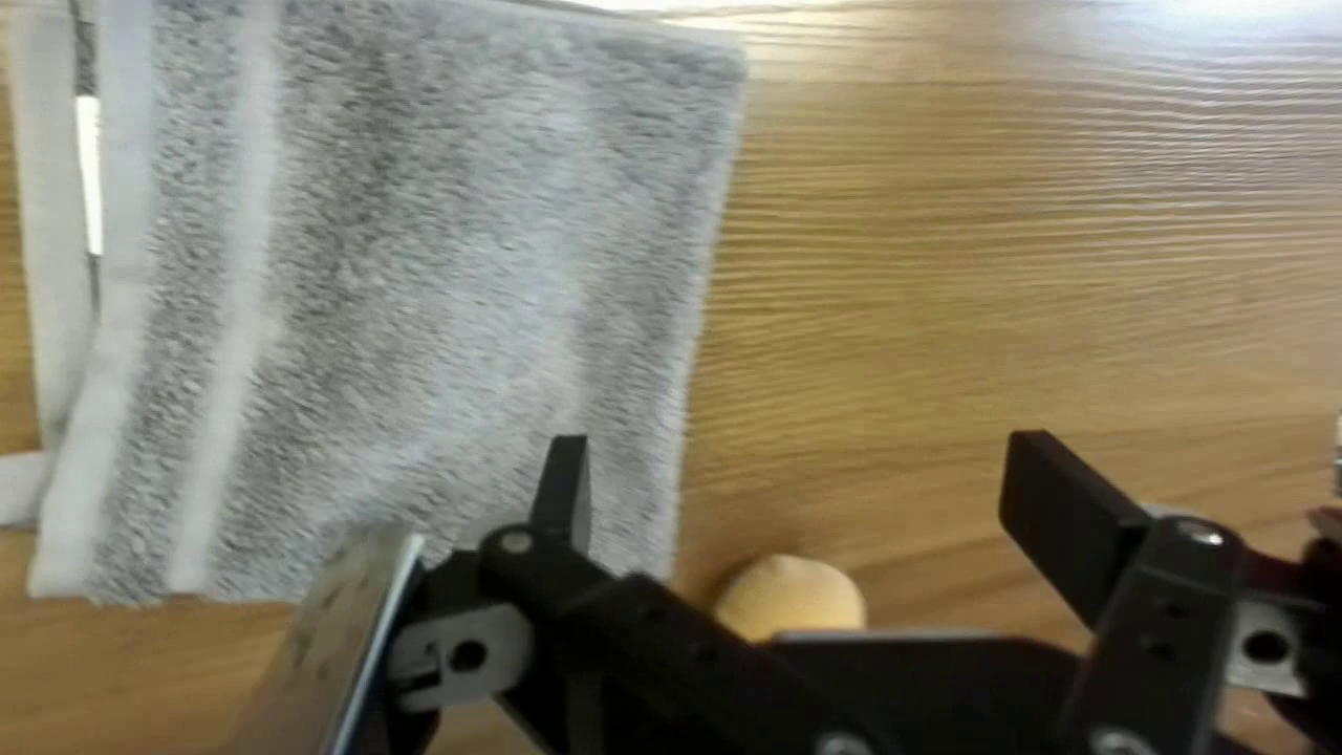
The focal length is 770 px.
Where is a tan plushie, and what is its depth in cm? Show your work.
Pixel: (789, 596)
Endpoints: (717, 603), (857, 588)
Size in pixels = √((857 - 717)² + (603 - 588)²) = 141 px
Real size ≈ 4.9 cm
Distance from the camera = focal length · real size / size in pixels = 770 · 4.9 / 141 = 26.8 cm
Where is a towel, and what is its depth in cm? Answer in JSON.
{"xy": [416, 174], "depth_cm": 22.2}
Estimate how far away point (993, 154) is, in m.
0.277
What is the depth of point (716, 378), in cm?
26.0
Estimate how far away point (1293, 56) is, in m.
0.310
